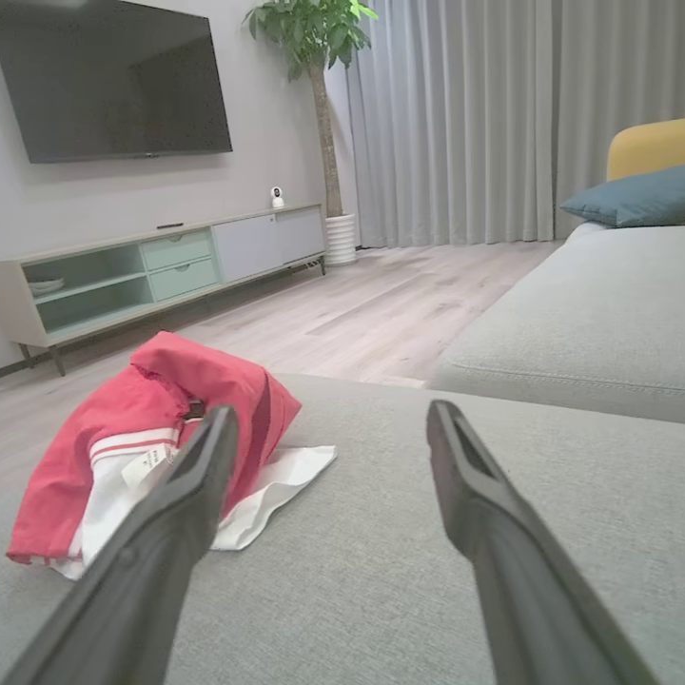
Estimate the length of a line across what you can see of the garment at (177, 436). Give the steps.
True size ≈ 19.4 cm
Edge pixels: (50, 564), (251, 362)
Size in the image = √((251 - 50)² + (564 - 362)²) = 285 px
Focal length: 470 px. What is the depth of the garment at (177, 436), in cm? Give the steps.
Depth = focal length · true size / size in the image = 470 · 19.4 / 285 = 32.0 cm
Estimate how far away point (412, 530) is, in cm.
29.1
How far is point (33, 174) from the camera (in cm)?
208.8
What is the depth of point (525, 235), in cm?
348.1
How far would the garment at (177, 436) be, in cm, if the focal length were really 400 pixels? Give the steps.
Depth = focal length · true size / size in the image = 400 · 19.4 / 285 = 27.2 cm
